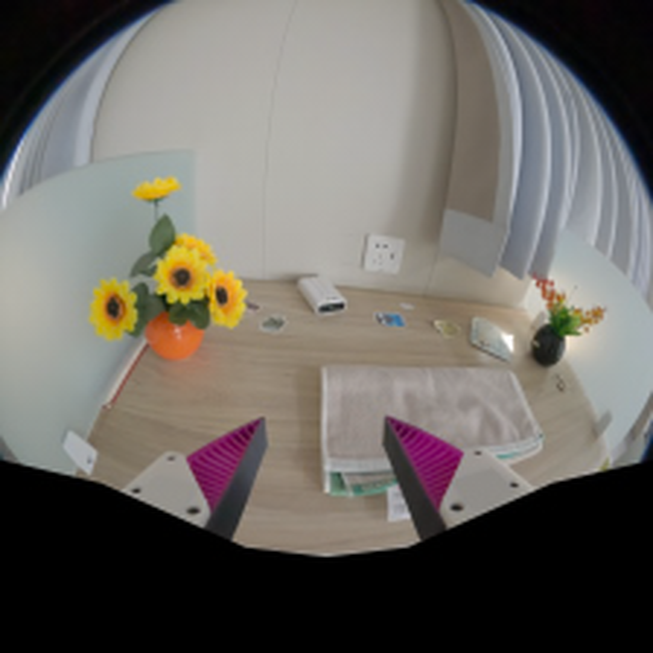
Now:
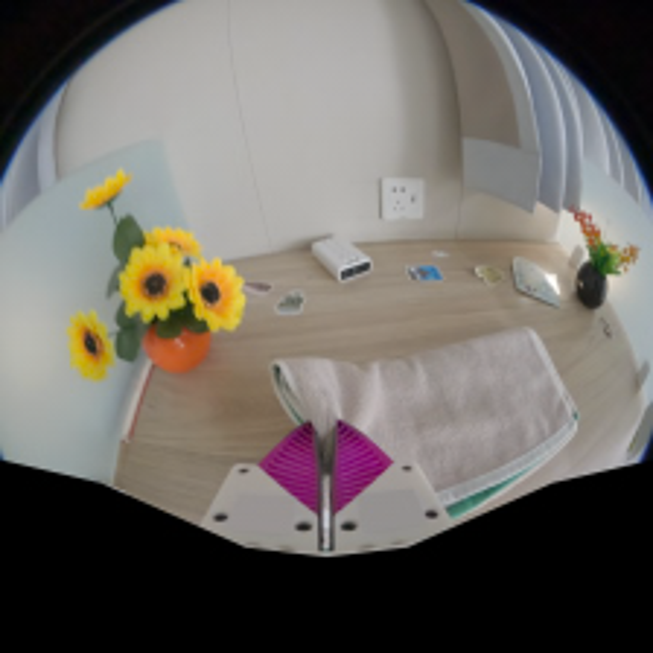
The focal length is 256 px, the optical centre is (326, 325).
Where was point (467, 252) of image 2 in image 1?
[431, 307]
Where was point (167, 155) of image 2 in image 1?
[196, 168]
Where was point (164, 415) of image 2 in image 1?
[149, 391]
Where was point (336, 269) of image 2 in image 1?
[315, 303]
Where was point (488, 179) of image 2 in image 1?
[459, 246]
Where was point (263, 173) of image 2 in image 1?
[273, 209]
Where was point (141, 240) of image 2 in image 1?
[173, 239]
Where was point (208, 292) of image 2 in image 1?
[220, 295]
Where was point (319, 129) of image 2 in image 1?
[327, 182]
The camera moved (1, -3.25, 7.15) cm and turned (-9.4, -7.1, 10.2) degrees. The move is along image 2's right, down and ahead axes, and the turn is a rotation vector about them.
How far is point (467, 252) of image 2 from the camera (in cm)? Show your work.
In image 1: (431, 307)
Lens distortion: too large to triangulate
Depth by eye ≈ 46.3 cm
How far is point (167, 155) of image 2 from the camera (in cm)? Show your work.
In image 1: (196, 168)
Lens distortion: too large to triangulate
Depth by eye ≈ 32.9 cm
